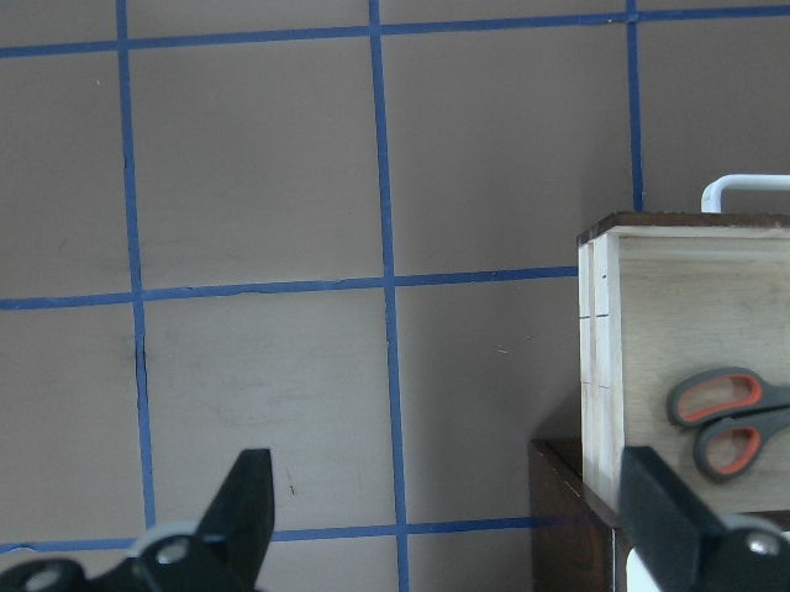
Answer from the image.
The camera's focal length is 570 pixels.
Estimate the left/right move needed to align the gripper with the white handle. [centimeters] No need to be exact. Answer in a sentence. The off-center distance of the white handle from the gripper centerline is 23 centimeters to the right.
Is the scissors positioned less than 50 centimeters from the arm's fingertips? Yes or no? Yes
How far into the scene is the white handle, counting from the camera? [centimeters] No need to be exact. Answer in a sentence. From the viewpoint of this photo, the white handle is 42 centimeters away.
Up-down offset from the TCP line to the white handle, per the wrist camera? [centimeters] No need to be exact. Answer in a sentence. The vertical component of the white handle's offset from the gripper axis, in the wrist image, is 11 centimeters up.
